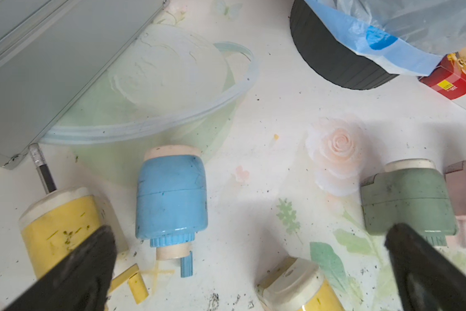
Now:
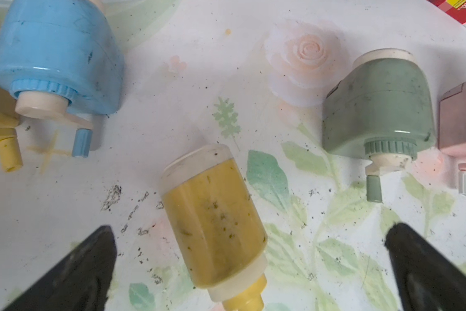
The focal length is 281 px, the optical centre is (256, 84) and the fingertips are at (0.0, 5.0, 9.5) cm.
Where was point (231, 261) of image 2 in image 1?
out of view
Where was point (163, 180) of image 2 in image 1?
[284, 305]
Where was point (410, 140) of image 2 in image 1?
[441, 235]
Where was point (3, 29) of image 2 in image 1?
[146, 198]
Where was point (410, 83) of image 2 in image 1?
[436, 190]
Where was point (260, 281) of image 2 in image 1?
out of view
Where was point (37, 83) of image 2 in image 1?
[176, 238]
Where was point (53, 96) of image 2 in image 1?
[185, 244]
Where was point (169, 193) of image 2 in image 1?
out of view
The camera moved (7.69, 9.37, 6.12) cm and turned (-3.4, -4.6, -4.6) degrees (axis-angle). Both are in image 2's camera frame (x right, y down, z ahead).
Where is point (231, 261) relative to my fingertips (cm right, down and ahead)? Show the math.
Match in image 1: out of view, so can't triangulate
Depth ≈ 14.1 cm
Right of the camera ≈ -1.2 cm
Down from the camera ≈ 8.3 cm
Offset = (right, down, depth) - fingertips = (-1.2, 8.3, 14.1) - (0.0, 5.0, 9.5) = (-1.2, 3.3, 4.6) cm
Is that point where the fingertips would close? no
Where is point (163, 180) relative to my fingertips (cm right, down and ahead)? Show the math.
Match in image 1: (284, 305)
Lens distortion: small
With the camera's turn undone = (284, 305) rotated by (3.4, 4.6, 4.6) degrees = (289, 283)
Disparity in x = 289 - 163 = 126 px
Pixels from centre = 289 - 256 = 33 px
Depth = (focal length * move right - pixels from centre * move ahead) / disparity = (281 * 7.69 - 33 * 6.12) / 126 = (2160.89 - 201.96) / 126 = 1958.93 / 126 = 15.5 cm
Right of the camera ≈ -5.1 cm
Down from the camera ≈ 5.0 cm
Offset = (right, down, depth) - fingertips = (-5.1, 5.0, 15.5) - (0.0, 5.0, 9.5) = (-5.1, 0.0, 6.0) cm
Is that point where the fingertips would close? no
